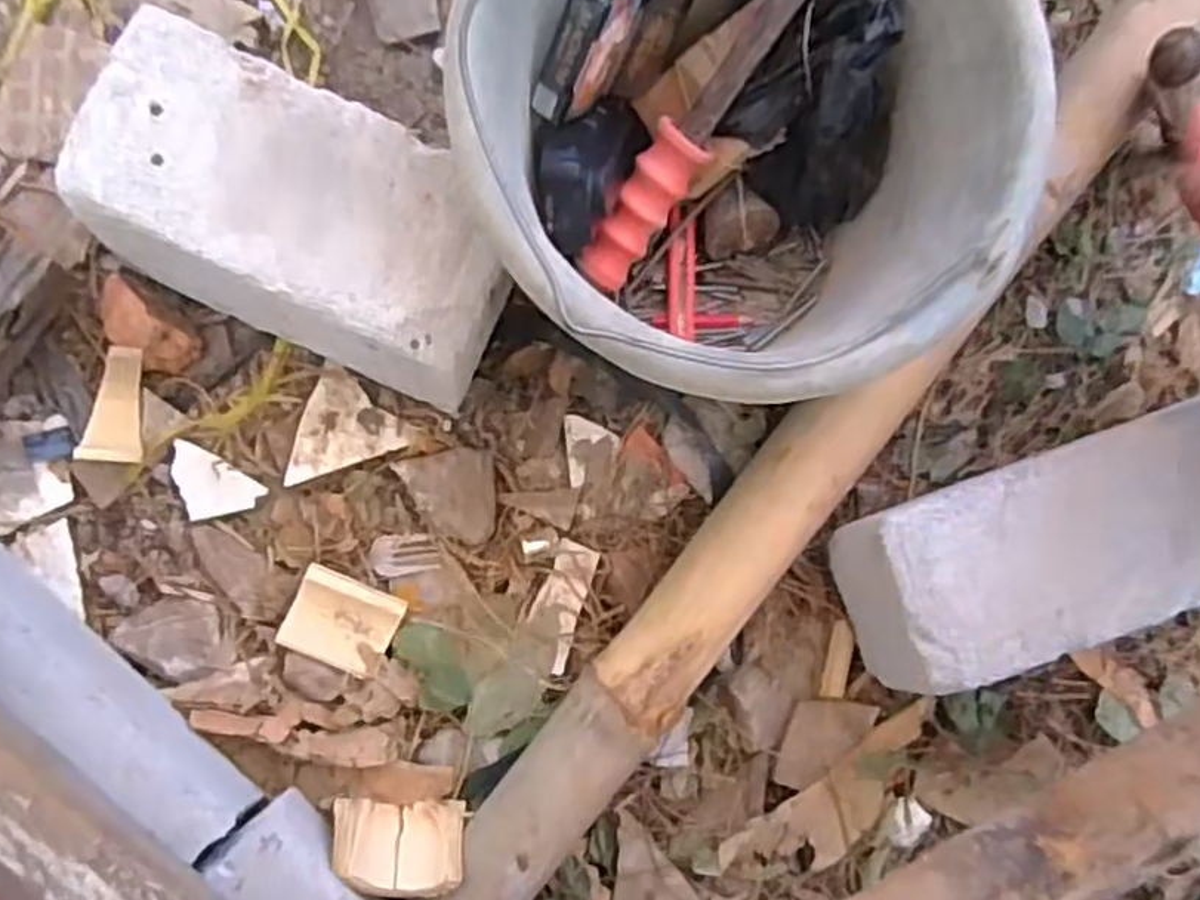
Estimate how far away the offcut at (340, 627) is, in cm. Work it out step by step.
Edges: (291, 603), (390, 645)
Real size ~ 6.0 cm
Size in the image = sqrt((390 - 291)**2 + (645 - 603)**2) = 108 px
Focal length ~ 960 px
Distance from the camera = focal length * real size / size in the image = 960 * 6.0 / 108 = 53.3 cm
